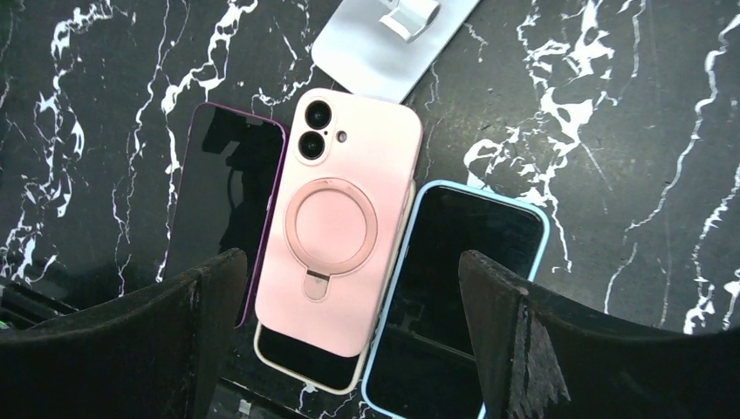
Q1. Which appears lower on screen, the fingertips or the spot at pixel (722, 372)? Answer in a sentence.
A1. The spot at pixel (722, 372) is lower in the camera image.

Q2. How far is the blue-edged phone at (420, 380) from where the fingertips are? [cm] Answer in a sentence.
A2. From the fingertips, the distance to the blue-edged phone at (420, 380) comes to 12.5 centimetres.

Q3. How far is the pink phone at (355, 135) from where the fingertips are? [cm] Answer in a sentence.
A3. From the fingertips, the distance to the pink phone at (355, 135) comes to 8.9 centimetres.

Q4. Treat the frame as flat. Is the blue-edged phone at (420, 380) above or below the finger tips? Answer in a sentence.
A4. The blue-edged phone at (420, 380) appears below the finger tips in the frame.

